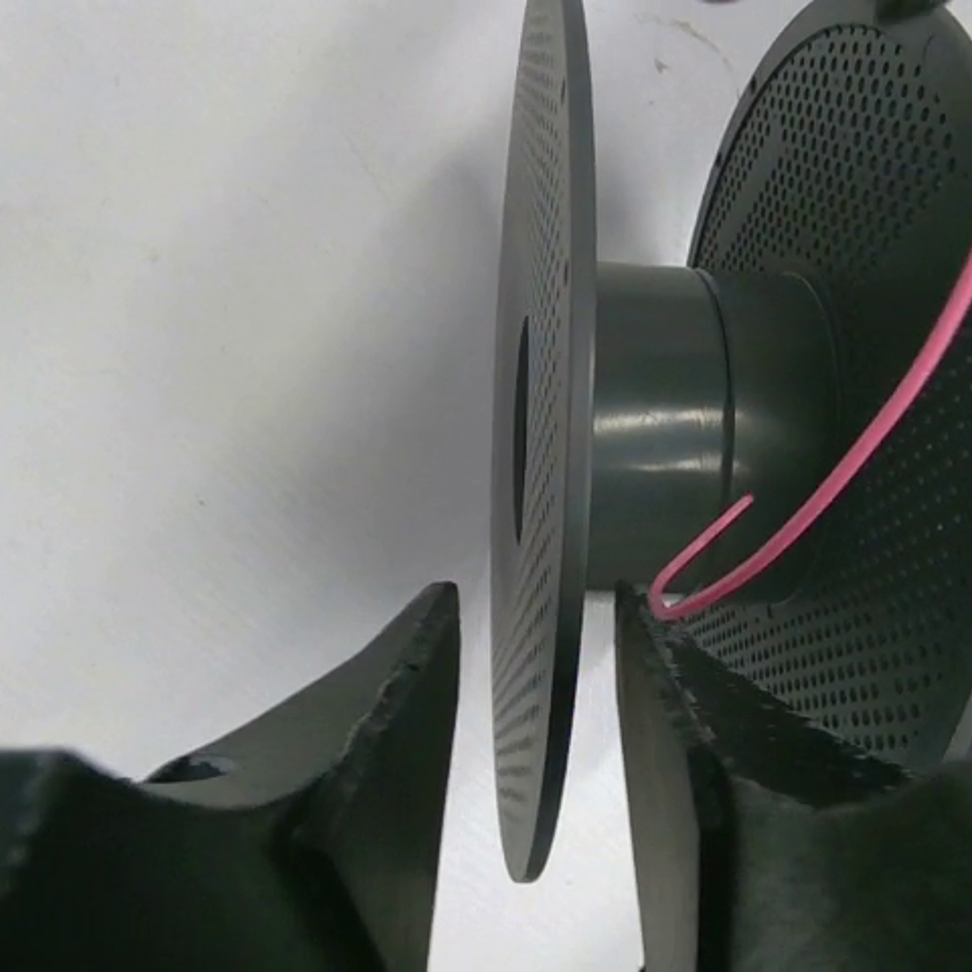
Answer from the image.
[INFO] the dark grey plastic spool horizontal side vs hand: right
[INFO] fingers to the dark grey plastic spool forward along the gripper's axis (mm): 53
